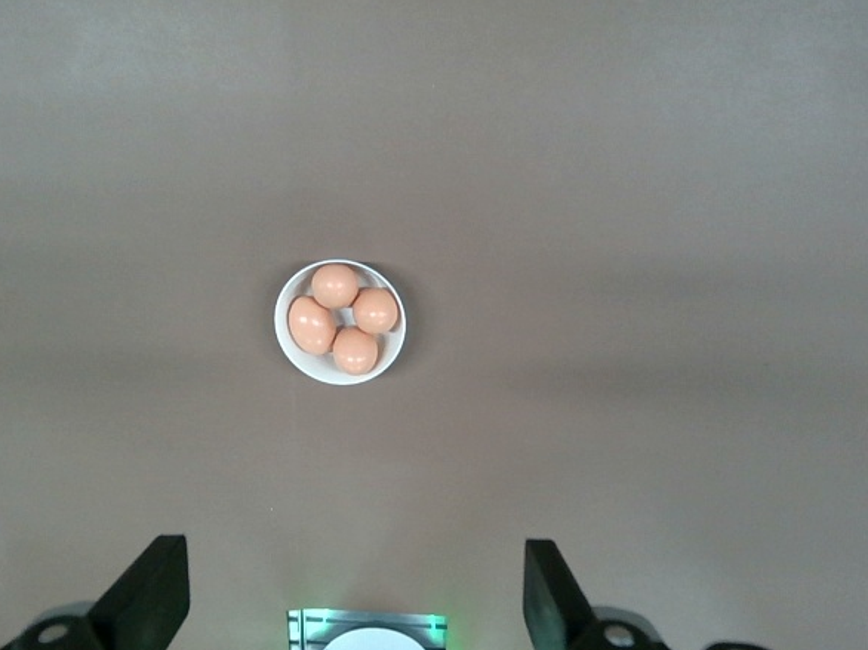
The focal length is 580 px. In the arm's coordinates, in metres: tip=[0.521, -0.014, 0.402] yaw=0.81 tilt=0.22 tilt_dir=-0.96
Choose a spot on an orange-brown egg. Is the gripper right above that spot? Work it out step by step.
Orange-brown egg: at (354, 347)
Going straight down, the gripper lands at: (400, 268)
Gap right in the image: about -0.041 m
Gap up in the image: about -0.063 m
Image right, in the arm's axes = (cos(yaw), sin(yaw)) = (cos(0.81), sin(0.81)) = (0.689, 0.724)
Image up, in the arm's axes = (-sin(yaw), cos(yaw)) = (-0.724, 0.689)
Move = gap right * image right + gap up * image up = -0.041 * (0.689, 0.724) + (-0.063) * (-0.724, 0.689) = (0.017, -0.073) m
Target = tip + move = (0.521, -0.014) + (0.017, -0.073) = (0.538, -0.087) m
Distance to move = sqrt(0.017^2 + (-0.073)^2) = 0.075 m
Lined up (within 0.02 m)? 0.075 >= 0.02, so no
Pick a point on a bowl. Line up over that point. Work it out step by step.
Bowl: at (322, 369)
Going straight down, the gripper lands at: (400, 268)
Gap right in the image: about -0.075 m
Gap up in the image: about -0.089 m
Image right, in the arm's axes = (cos(yaw), sin(yaw)) = (cos(0.81), sin(0.81)) = (0.689, 0.724)
Image up, in the arm's axes = (-sin(yaw), cos(yaw)) = (-0.724, 0.689)
Move = gap right * image right + gap up * image up = -0.075 * (0.689, 0.724) + (-0.089) * (-0.724, 0.689) = (0.013, -0.116) m
Target = tip + move = (0.521, -0.014) + (0.013, -0.116) = (0.534, -0.130) m
Distance to move = sqrt(0.013^2 + (-0.116)^2) = 0.117 m
Lined up before the move (within 0.02 m)? 0.117 >= 0.02, so no
